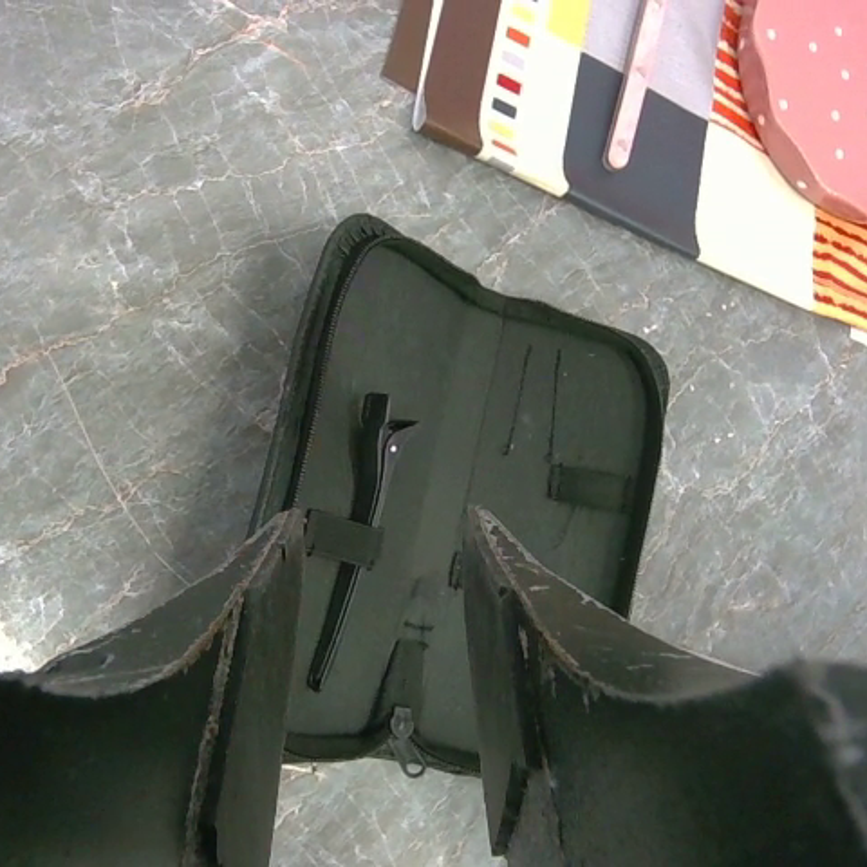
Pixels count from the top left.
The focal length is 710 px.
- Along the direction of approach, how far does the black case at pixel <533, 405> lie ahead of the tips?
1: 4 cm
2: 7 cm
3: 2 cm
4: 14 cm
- 4: 14 cm
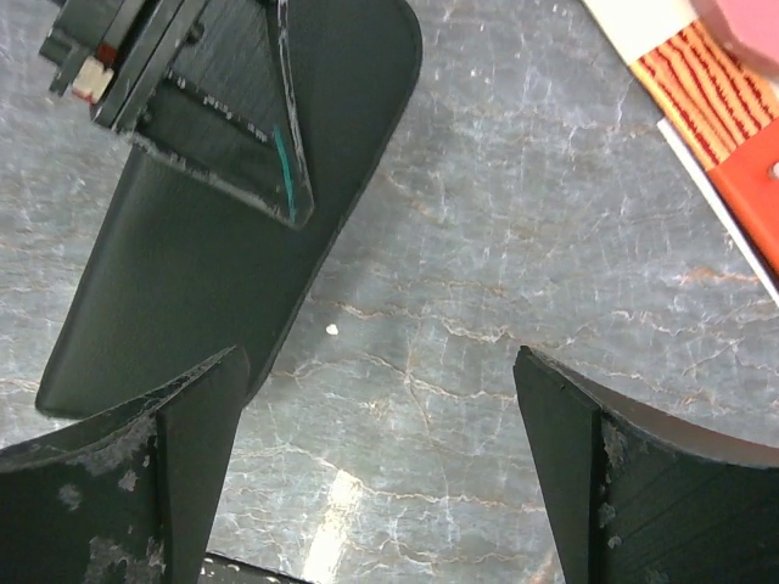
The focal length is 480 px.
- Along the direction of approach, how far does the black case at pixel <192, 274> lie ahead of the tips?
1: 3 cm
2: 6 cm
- 2: 6 cm
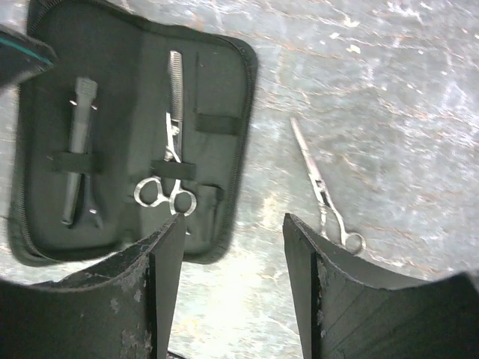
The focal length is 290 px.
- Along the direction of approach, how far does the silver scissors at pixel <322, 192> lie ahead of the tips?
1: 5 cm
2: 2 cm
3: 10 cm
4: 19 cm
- 3: 10 cm
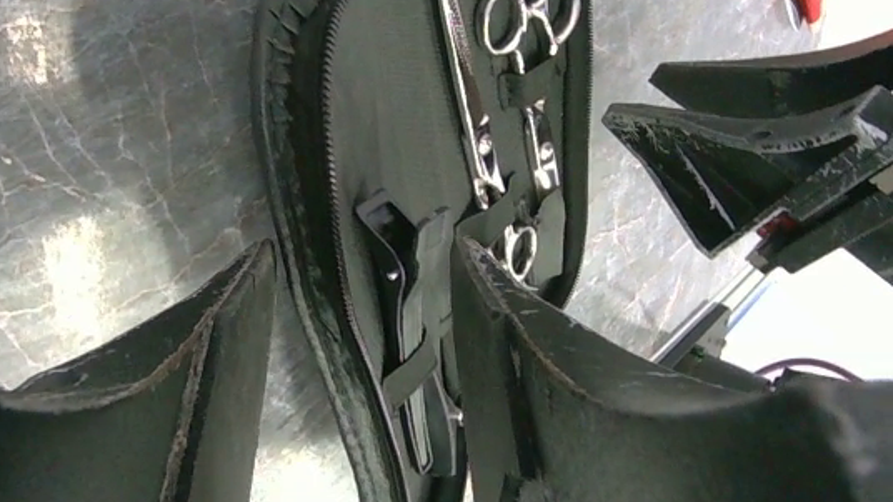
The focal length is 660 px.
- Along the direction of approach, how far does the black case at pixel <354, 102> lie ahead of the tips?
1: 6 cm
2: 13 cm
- 1: 6 cm
